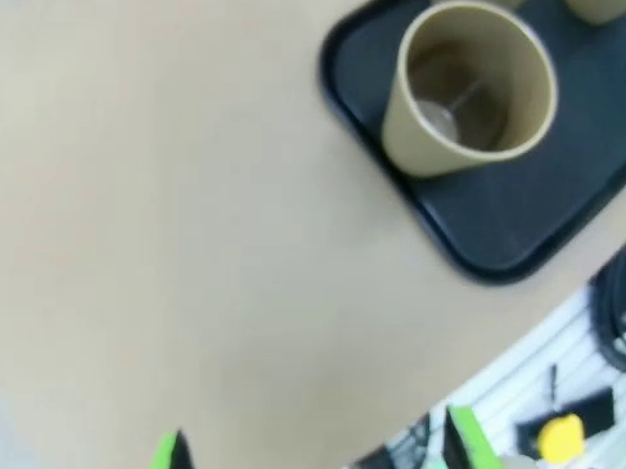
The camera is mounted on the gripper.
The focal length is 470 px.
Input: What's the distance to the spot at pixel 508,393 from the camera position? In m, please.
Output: About 0.518 m
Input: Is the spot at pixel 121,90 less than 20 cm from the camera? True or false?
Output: False
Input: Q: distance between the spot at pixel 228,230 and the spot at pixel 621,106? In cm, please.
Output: About 37.8 cm
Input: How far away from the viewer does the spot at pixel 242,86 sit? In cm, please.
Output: About 37.3 cm
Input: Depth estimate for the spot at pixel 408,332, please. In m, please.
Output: About 0.377 m
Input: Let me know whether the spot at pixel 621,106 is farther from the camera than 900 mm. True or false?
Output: False
